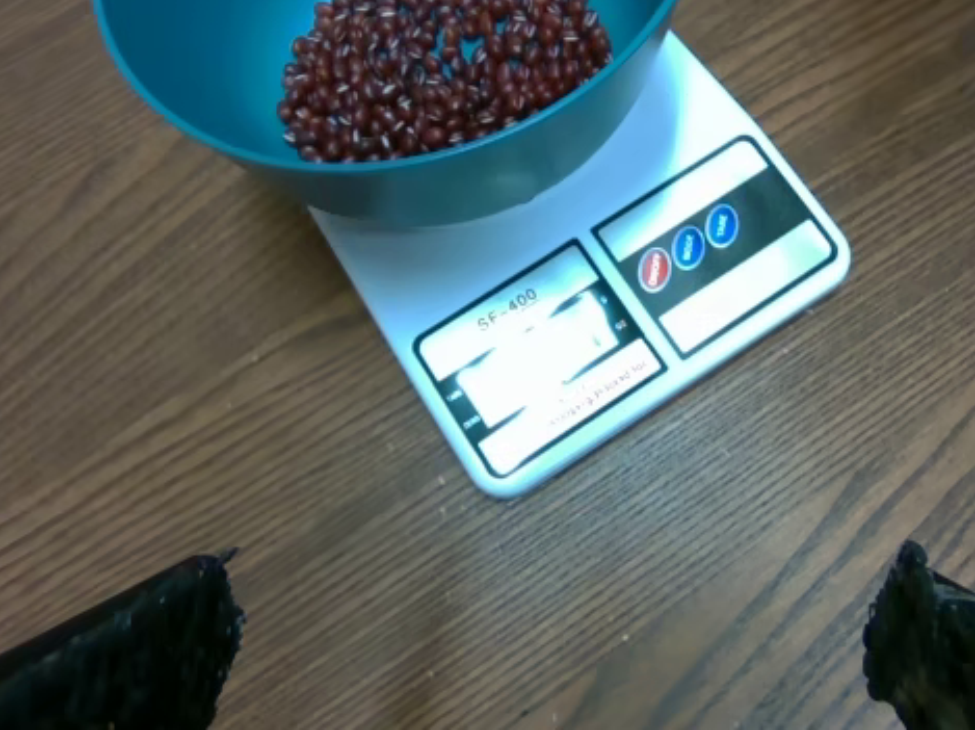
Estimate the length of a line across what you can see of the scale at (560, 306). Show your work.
Physical size: about 15.2 cm
Edge pixels: (402, 362), (768, 139)
Apparent size = sqrt((768 - 402)^2 + (362 - 139)^2) = 429 px
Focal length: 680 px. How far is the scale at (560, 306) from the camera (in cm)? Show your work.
Distance from the camera = focal length * physical size / apparent size = 680 * 15.2 / 429 = 24.1 cm
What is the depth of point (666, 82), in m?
0.25
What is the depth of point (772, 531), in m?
0.22
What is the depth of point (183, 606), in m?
0.08
